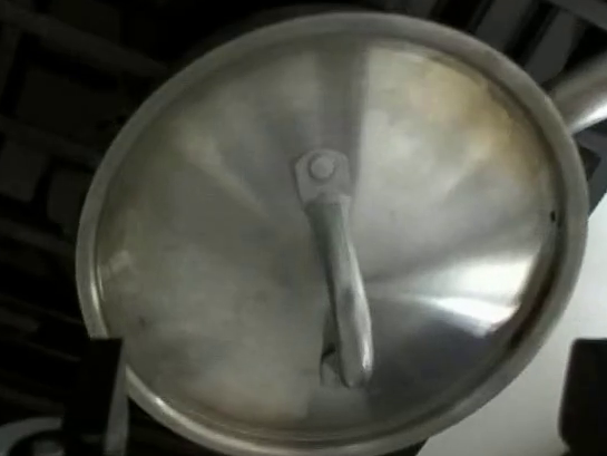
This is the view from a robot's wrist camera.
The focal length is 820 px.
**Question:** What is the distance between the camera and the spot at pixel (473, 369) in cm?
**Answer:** 34.6 centimeters

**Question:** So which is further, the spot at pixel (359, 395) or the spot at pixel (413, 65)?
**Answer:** the spot at pixel (359, 395)

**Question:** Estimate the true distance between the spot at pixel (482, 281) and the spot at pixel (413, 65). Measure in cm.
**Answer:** 9.0 centimeters

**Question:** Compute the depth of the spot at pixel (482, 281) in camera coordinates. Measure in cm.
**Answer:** 32.2 centimeters

